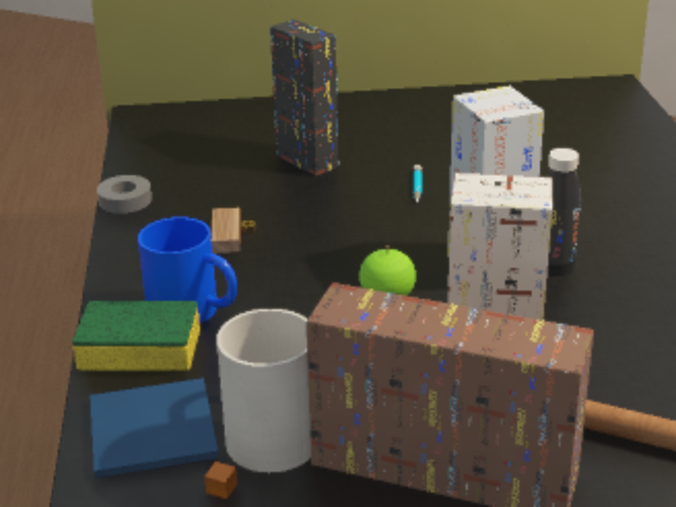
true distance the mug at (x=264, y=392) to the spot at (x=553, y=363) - 24.2 cm
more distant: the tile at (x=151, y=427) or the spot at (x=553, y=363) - The tile at (x=151, y=427)
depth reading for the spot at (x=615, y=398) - 108.2 cm
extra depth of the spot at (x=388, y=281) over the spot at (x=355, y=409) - 23.3 cm
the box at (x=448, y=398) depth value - 92.2 cm
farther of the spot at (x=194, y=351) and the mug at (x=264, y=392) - The spot at (x=194, y=351)
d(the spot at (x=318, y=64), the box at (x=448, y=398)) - 61.3 cm
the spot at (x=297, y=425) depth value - 98.9 cm
